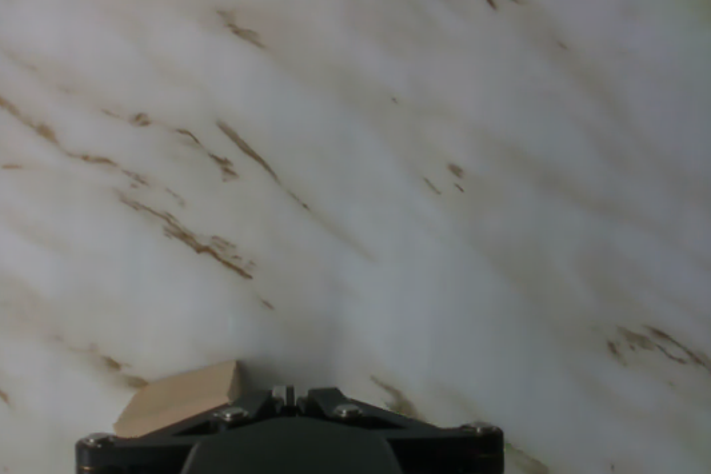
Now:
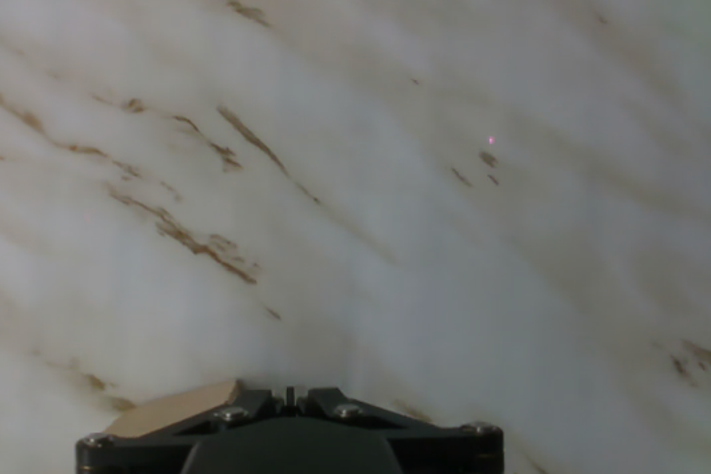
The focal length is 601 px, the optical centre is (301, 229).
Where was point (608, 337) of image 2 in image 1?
[554, 324]
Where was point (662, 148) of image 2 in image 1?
[609, 162]
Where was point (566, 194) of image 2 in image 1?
[523, 202]
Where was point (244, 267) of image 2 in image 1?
[242, 264]
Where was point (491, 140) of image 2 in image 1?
[458, 154]
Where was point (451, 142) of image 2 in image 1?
[425, 155]
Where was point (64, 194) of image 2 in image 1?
[79, 199]
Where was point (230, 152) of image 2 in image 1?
[228, 163]
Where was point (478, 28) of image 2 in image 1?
[452, 51]
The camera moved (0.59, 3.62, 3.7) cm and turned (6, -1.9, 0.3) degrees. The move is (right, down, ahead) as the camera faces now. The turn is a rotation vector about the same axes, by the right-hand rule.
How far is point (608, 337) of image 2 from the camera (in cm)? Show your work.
Same point in image 1: (554, 324)
Lens distortion: small
With the camera's turn undone = (554, 324) rotated by (-6, 1.9, -0.3) degrees = (585, 390)
Disparity in y = 390 - 337 = 53 px
Pixels from centre = 390 - 229 = 161 px
Depth = (focal length · move down - pixels from centre · move ahead) / disparity = (601 · 3.62 - 161 · 3.7) / 53 = (2175.62 - 595.7) / 53 = 1579.92 / 53 = 29.8 cm
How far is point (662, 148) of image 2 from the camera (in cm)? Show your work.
Same point in image 1: (609, 162)
Lens distortion: small
With the camera's turn undone = (609, 162) rotated by (-6, 1.9, -0.3) degrees = (632, 223)
Disparity in y = 223 - 148 = 75 px
Pixels from centre = 223 - 229 = -6 px
Depth = (focal length · move down - pixels from centre · move ahead) / disparity = (601 · 3.62 - (-6) · 3.7) / 75 = (2175.62 - (-22.2)) / 75 = 2197.82 / 75 = 29.3 cm
